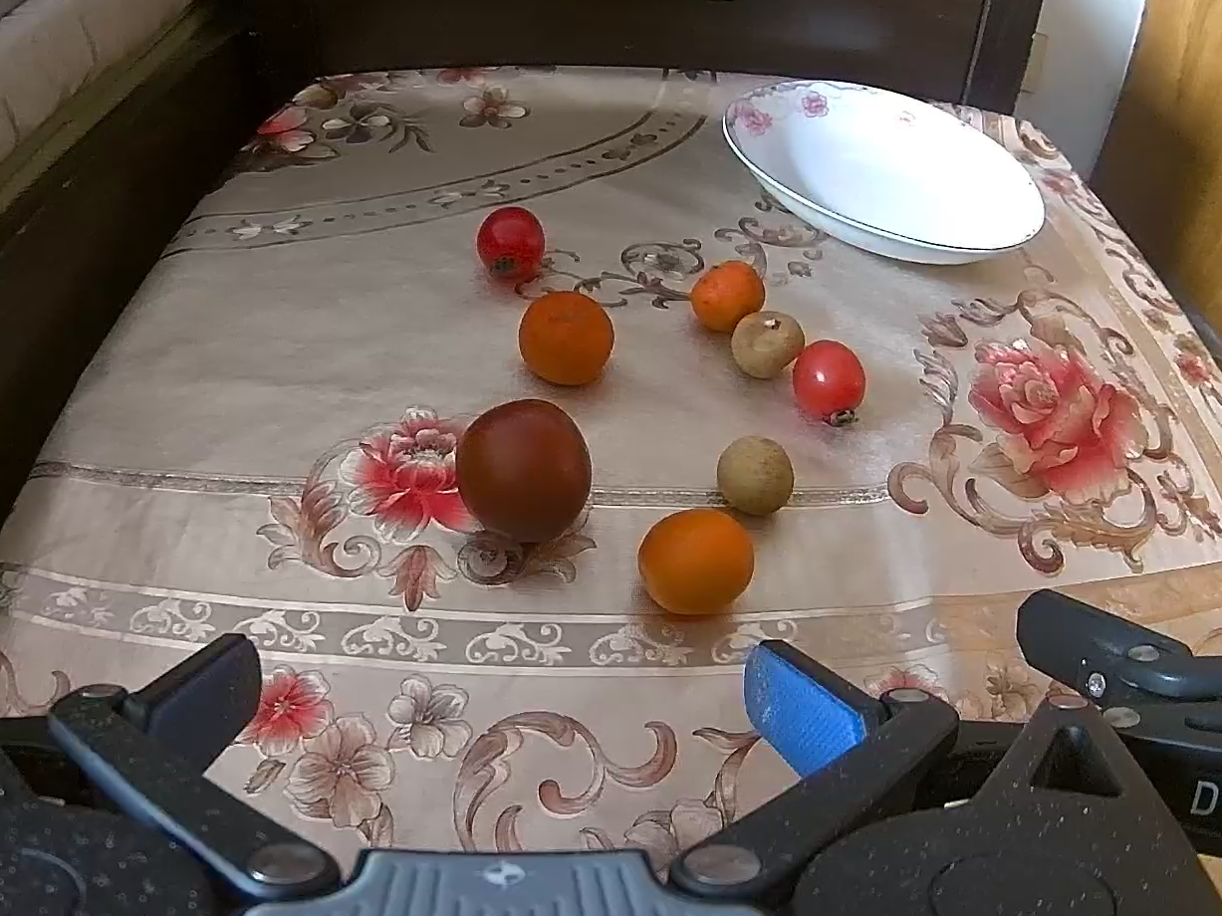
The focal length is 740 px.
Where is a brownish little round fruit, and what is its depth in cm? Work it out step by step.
Position in the image: (756, 475)
Endpoints: (755, 436), (755, 517)
Size in the image = 517 - 436 = 81 px
Real size: about 2.6 cm
Depth = focal length * real size / size in the image = 740 * 2.6 / 81 = 23.8 cm
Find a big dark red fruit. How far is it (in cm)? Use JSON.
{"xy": [524, 470], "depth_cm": 21.4}
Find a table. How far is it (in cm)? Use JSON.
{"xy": [348, 339], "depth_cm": 29.9}
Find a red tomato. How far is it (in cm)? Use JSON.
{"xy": [828, 380], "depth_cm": 25.1}
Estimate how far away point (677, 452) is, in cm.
25.9
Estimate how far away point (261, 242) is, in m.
0.346
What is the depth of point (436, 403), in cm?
27.5
